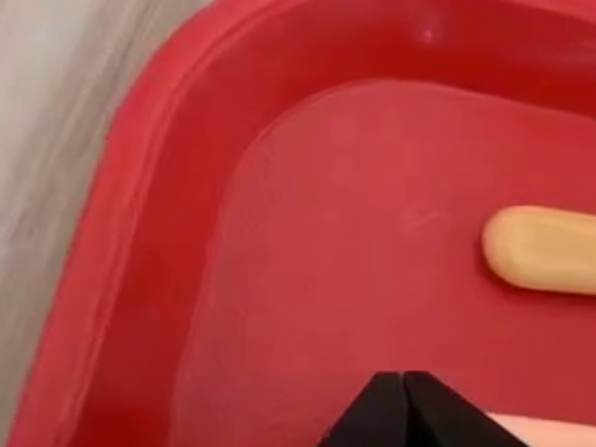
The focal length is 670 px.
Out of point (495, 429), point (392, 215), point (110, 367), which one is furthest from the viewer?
point (392, 215)

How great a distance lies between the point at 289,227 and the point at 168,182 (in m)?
0.03

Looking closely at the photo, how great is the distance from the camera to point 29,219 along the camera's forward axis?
0.454 ft

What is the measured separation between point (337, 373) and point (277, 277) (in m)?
0.02

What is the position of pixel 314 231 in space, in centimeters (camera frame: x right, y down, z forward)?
(0.4, 0.2, 14.1)

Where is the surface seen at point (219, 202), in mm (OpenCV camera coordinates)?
(-16, -4, 142)

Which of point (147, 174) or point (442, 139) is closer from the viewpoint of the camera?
point (147, 174)

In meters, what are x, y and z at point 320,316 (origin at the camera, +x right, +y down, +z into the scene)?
(0.005, 0.019, 0.133)

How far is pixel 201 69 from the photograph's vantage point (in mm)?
130

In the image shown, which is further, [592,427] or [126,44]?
[126,44]

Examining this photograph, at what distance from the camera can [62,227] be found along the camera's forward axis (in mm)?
138

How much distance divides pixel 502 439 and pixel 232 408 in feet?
0.20

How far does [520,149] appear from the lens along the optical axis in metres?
0.15

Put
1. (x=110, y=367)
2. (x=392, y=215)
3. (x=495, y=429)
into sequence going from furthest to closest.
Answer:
(x=392, y=215) > (x=110, y=367) > (x=495, y=429)

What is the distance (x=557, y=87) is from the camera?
6.13 inches

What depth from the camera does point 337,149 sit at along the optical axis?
0.494ft

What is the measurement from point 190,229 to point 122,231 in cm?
2.2

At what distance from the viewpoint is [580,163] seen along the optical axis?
0.505 feet

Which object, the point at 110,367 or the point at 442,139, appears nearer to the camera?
the point at 110,367

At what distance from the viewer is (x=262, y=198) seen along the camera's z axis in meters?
0.14

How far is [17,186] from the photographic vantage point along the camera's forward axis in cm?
14.1

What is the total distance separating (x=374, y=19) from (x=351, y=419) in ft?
0.32

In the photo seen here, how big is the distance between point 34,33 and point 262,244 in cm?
7.4
